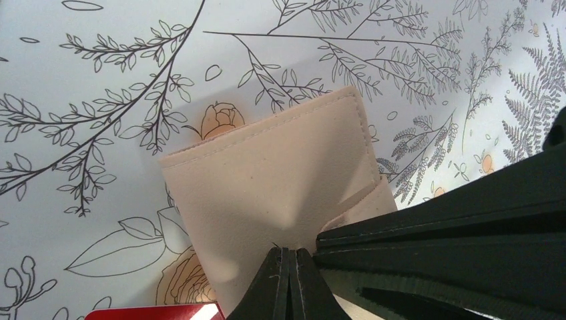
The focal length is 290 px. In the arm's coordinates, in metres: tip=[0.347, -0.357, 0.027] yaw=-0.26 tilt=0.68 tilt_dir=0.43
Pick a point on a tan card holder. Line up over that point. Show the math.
Tan card holder: at (277, 181)
Where the gripper would land: (264, 248)
Gap right in the picture ~ -0.003 m
Gap up in the picture ~ 0.027 m
Picture right, in the arm's axes = (cos(yaw), sin(yaw)) = (cos(-0.26), sin(-0.26)) = (0.966, -0.257)
Picture up, in the arm's axes = (-sin(yaw), cos(yaw)) = (0.257, 0.966)
Move = gap right * picture right + gap up * picture up = -0.003 * (0.966, -0.257) + 0.027 * (0.257, 0.966) = (0.004, 0.027) m
New position = tip + move = (0.347, -0.357) + (0.004, 0.027) = (0.351, -0.330) m
Length of the move = sqrt(0.004**2 + 0.027**2) = 0.027 m
Lined up before moving (within 0.02 m)? 0.027 >= 0.02, so no
